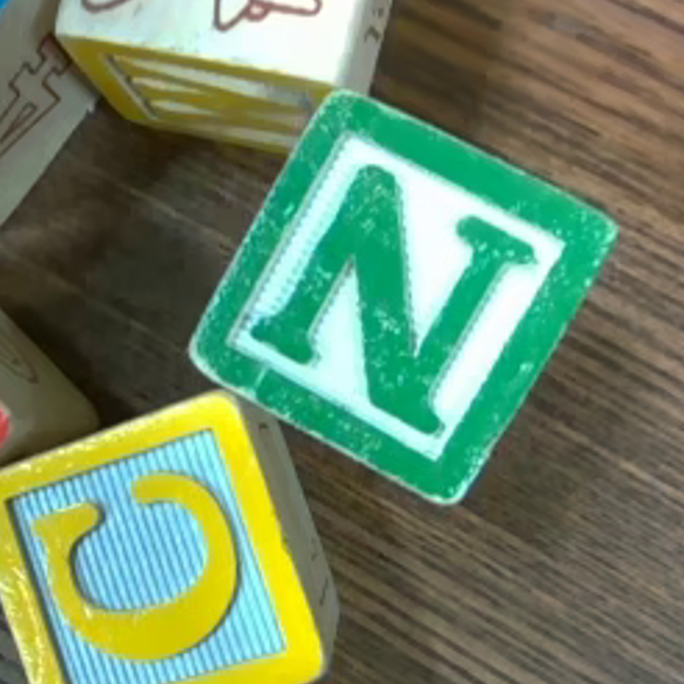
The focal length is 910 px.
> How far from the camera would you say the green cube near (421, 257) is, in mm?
82mm
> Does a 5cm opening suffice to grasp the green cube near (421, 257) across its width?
yes
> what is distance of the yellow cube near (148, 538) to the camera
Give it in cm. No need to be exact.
9cm
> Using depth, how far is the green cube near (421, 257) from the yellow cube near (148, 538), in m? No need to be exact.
0.04m
